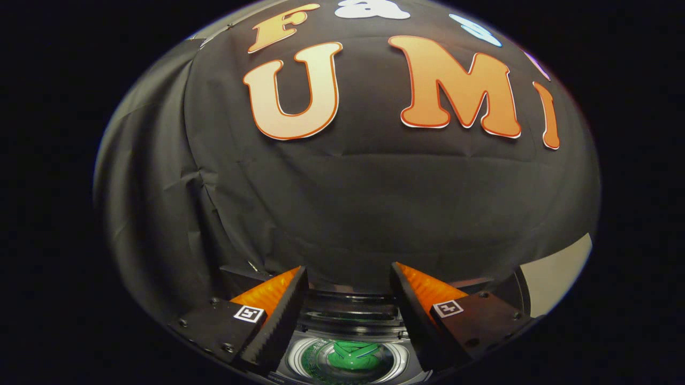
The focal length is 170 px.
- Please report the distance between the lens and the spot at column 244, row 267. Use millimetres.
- 617 mm
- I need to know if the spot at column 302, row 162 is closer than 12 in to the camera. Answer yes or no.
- no
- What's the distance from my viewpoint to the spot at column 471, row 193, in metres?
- 0.40 m
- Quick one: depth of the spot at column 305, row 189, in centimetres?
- 51 cm
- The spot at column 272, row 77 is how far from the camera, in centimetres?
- 33 cm
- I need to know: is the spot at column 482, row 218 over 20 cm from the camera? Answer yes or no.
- yes
